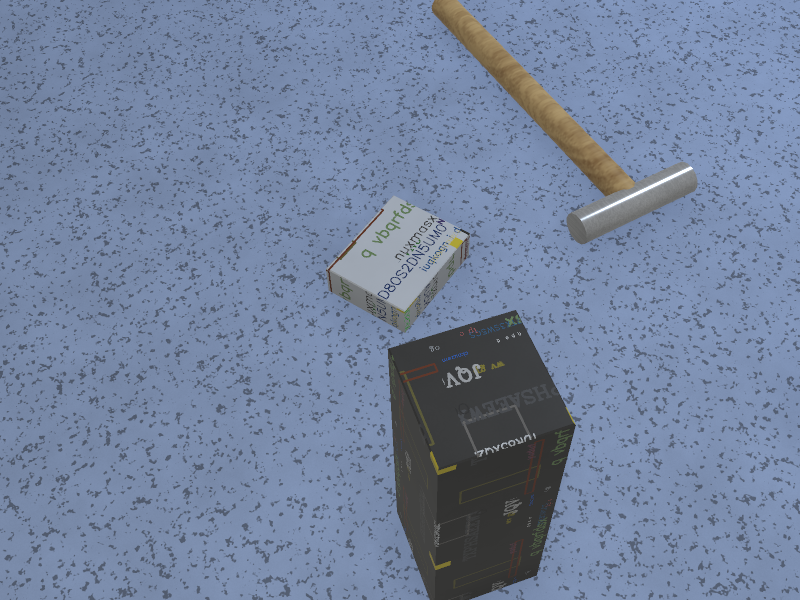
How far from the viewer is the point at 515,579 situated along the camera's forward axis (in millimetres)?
603

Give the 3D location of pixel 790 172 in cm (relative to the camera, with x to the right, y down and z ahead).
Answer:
(32.8, -10.7, 81.2)

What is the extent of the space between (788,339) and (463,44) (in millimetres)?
400

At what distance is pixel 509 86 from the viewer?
2.811 ft

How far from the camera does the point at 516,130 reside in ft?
2.781

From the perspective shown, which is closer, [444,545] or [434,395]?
[434,395]

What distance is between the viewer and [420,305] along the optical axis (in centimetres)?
72.3

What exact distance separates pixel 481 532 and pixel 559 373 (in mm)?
207

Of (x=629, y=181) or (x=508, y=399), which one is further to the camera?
(x=629, y=181)

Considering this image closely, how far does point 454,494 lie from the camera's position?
1.534ft

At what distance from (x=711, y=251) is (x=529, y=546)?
1.050 ft

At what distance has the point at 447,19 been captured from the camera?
912 mm

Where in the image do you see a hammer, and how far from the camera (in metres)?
[570,137], 0.808 metres

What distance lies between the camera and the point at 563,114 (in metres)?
0.822

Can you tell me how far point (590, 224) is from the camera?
75.2 centimetres

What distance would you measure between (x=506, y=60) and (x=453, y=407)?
0.490 meters

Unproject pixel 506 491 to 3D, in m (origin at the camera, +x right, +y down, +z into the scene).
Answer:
(0.054, 0.097, 0.487)

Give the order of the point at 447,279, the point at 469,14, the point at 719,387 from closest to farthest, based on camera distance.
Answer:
the point at 719,387 → the point at 447,279 → the point at 469,14
